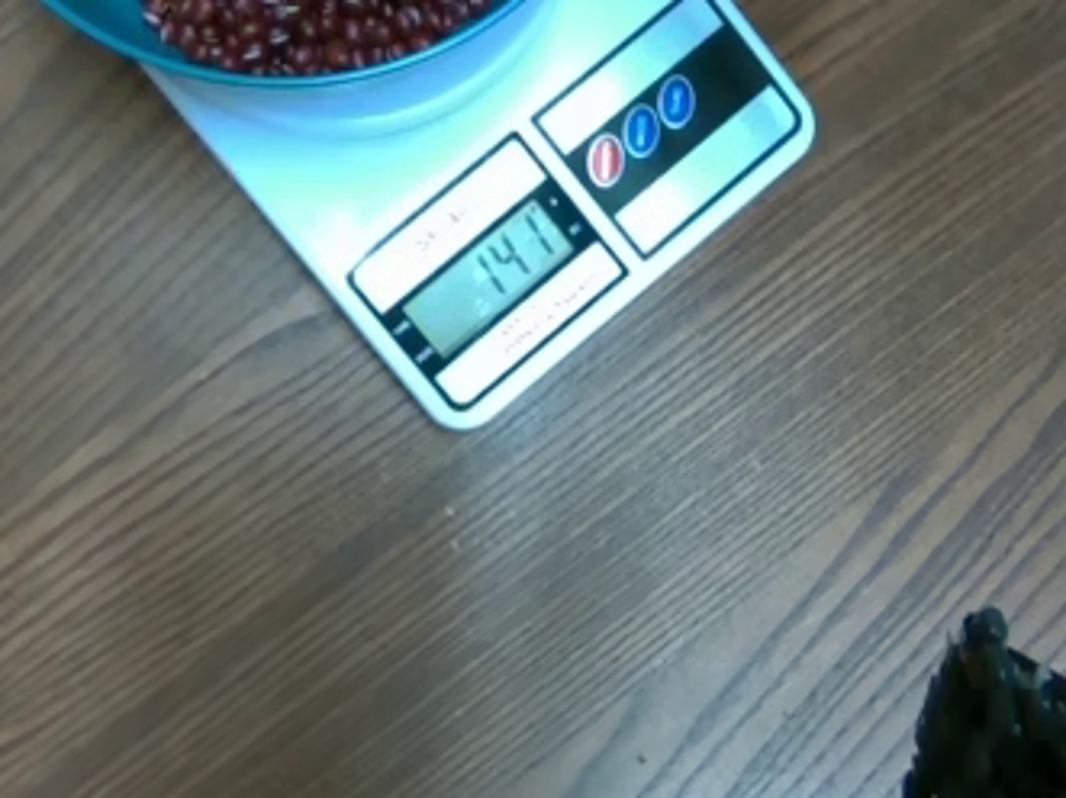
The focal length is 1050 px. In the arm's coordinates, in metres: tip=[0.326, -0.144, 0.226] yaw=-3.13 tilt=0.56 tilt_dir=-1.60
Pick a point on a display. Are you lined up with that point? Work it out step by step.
Display: pixel (491, 262)
Where the gripper would land: (423, 505)
Offset right in the picture ≈ 0.020 m
Offset up in the picture ≈ 0.074 m
Picture right, in the arm's axes = (cos(yaw), sin(yaw)) = (cos(-3.13), sin(-3.13)) = (-1.000, -0.012)
Picture up, in the arm's axes = (-sin(yaw), cos(yaw)) = (0.012, -1.000)
Move = offset right · picture right + offset up · picture up = 0.020 · (-1.000, -0.012) + 0.074 · (0.012, -1.000) = (-0.019, -0.074) m
Goal = tip + move = (0.326, -0.144) + (-0.019, -0.074) = (0.307, -0.218) m
Distance to move = √((-0.019)² + (-0.074)²) = 0.076 m
Lined up (within 0.02 m)? 0.076 ≥ 0.02, so no
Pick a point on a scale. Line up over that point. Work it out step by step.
Scale: pixel (703, 172)
Where the gripper would land: (423, 505)
Offset right in the picture ≈ 0.085 m
Offset up in the picture ≈ 0.103 m
Picture right, in the arm's axes = (cos(yaw), sin(yaw)) = (cos(-3.13), sin(-3.13)) = (-1.000, -0.012)
Picture up, in the arm's axes = (-sin(yaw), cos(yaw)) = (0.012, -1.000)
Move = offset right · picture right + offset up · picture up = 0.085 · (-1.000, -0.012) + 0.103 · (0.012, -1.000) = (-0.084, -0.104) m
Goal = tip + move = (0.326, -0.144) + (-0.084, -0.104) = (0.242, -0.248) m
Distance to move = √((-0.084)² + (-0.104)²) = 0.134 m
Lined up already (within 0.02 m)? 0.134 ≥ 0.02, so no
